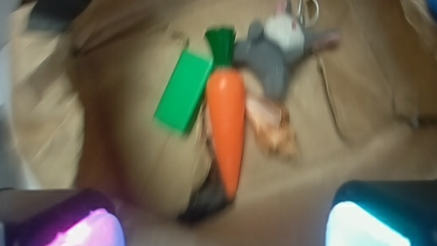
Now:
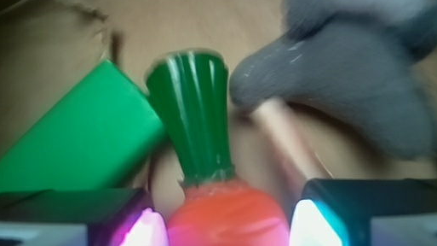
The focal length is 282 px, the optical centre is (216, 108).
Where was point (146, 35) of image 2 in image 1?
[200, 40]
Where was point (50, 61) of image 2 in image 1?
[160, 54]
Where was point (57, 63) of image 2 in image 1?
[163, 55]
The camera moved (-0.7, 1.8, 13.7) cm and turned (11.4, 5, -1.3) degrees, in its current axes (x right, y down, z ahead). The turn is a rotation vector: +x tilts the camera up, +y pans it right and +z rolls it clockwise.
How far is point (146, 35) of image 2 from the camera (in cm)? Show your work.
Match in image 1: (200, 40)
Lens distortion: small
Without the rotation = (200, 40) rotated by (-11.4, -5, 1.3) degrees = (177, 96)
Parallax in y = 96 - 35 = 61 px
Pixels from centre = 96 - 108 = -12 px
Depth = (focal length × move down - pixels from centre × move ahead) / parallax = (282 × 1.8 - (-12) × 13.7) / 61 = (507.6 - (-164.4)) / 61 = 672 / 61 = 11.0 cm
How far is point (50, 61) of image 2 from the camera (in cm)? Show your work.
Match in image 1: (160, 54)
Lens distortion: too large to triangulate
Depth ≈ 10.2 cm
